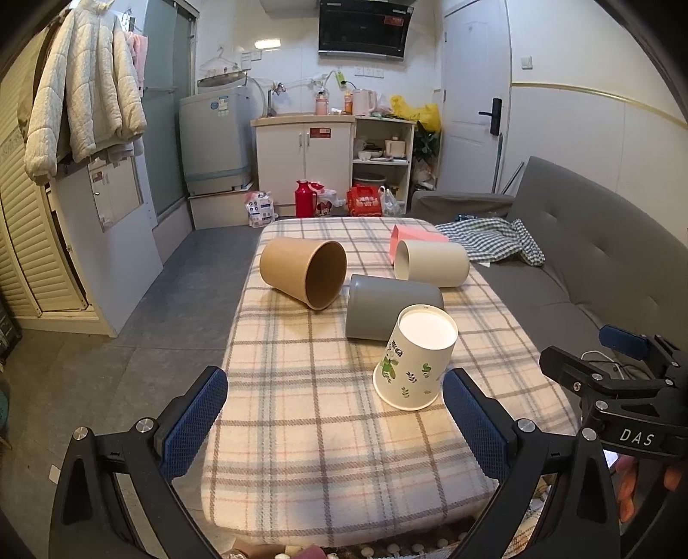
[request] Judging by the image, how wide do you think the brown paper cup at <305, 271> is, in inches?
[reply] about 3.1 in
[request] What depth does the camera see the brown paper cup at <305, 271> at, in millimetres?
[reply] about 291 mm
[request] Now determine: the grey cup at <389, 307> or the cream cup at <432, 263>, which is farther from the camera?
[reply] the cream cup
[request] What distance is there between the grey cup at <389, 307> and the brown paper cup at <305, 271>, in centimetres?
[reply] about 10.0 cm
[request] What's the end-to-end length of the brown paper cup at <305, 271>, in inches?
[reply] about 4.6 in
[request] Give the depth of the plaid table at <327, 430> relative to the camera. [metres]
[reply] about 0.211 m
